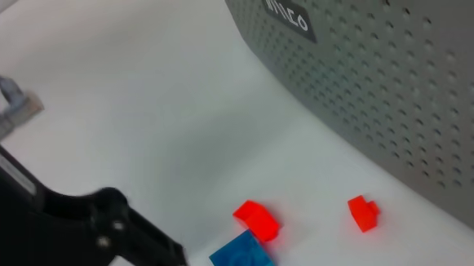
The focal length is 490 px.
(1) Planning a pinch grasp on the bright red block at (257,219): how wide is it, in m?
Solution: 0.017 metres
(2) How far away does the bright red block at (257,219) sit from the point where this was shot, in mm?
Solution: 319 millimetres
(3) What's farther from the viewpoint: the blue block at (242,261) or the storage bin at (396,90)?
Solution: The blue block
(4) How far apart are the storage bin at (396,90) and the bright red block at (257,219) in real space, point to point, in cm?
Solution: 12.6 centimetres
